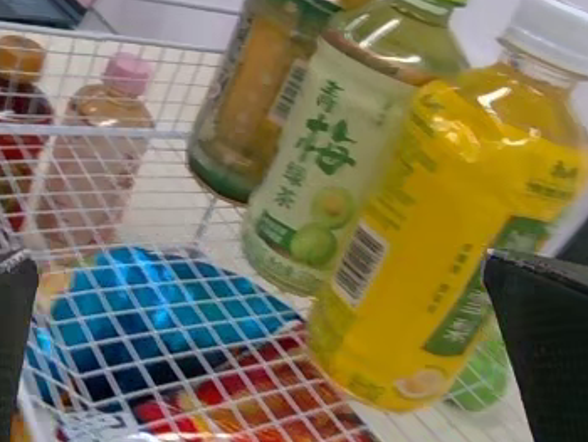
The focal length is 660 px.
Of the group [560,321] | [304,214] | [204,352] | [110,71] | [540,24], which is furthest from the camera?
[110,71]

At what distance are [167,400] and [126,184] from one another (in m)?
0.187

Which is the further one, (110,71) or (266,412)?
(110,71)

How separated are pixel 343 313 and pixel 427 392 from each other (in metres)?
0.043

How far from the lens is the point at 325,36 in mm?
246

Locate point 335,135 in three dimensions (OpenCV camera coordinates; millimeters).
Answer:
(15, -32, 246)

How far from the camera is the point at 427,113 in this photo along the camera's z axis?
0.219 metres

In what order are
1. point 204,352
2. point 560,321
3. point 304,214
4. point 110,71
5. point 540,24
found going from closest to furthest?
1. point 560,321
2. point 540,24
3. point 304,214
4. point 204,352
5. point 110,71

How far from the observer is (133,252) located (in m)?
0.330

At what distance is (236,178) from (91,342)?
10.3cm

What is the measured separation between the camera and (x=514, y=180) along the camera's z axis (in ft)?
0.663

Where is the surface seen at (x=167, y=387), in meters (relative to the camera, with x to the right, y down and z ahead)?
(-0.058, 0.076, 0.297)

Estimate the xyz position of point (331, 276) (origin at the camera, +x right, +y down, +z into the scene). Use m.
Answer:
(0.014, 0.022, 0.263)

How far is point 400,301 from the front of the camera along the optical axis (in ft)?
0.762

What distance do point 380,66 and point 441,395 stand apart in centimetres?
12.6

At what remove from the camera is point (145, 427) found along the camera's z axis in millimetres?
277

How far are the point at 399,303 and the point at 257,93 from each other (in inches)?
4.88

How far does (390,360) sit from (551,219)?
7.3 centimetres

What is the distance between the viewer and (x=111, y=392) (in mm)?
299

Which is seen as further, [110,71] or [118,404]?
[110,71]

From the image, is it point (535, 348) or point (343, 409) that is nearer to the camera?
point (535, 348)

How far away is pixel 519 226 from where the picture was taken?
21.0 centimetres

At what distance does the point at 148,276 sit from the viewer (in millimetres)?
331
